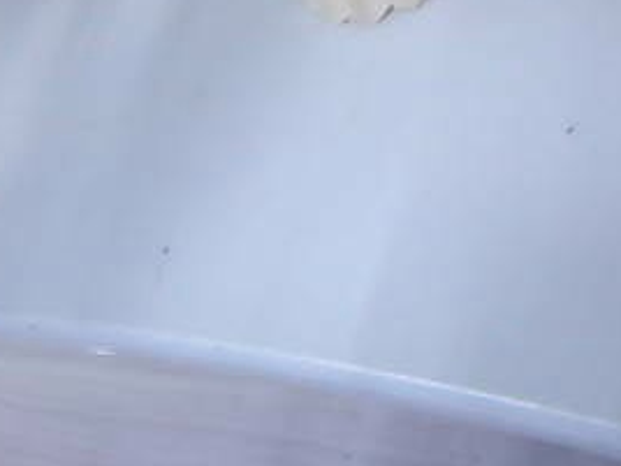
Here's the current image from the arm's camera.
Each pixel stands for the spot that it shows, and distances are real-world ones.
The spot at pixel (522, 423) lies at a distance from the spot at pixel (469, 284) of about 0.03 m.
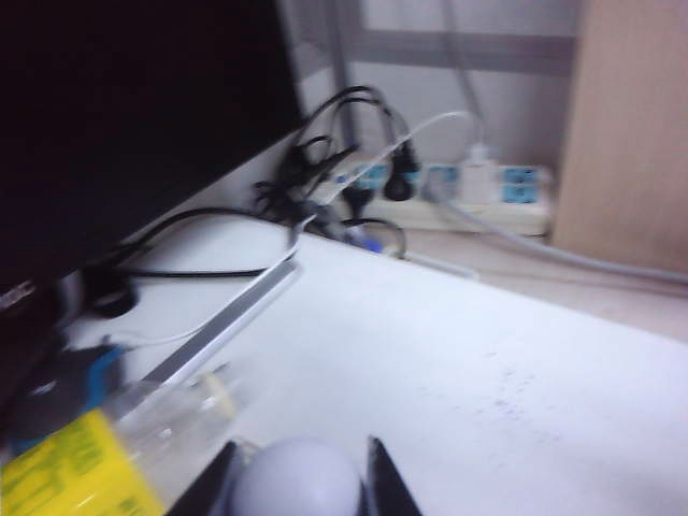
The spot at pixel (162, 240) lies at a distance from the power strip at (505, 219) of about 0.34 m.
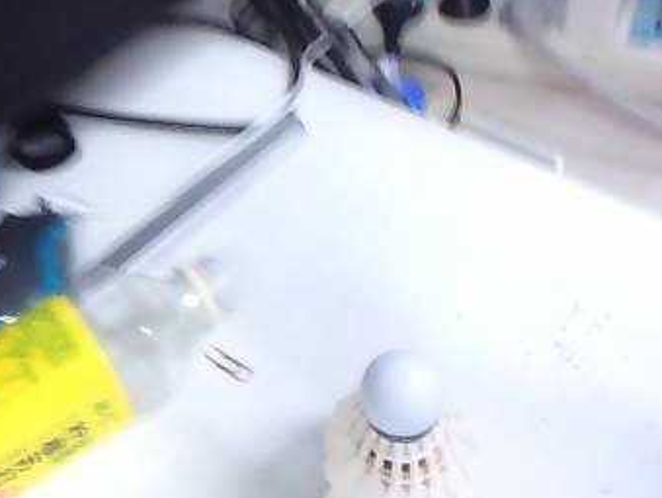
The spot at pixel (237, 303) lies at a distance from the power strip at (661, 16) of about 0.36 m.
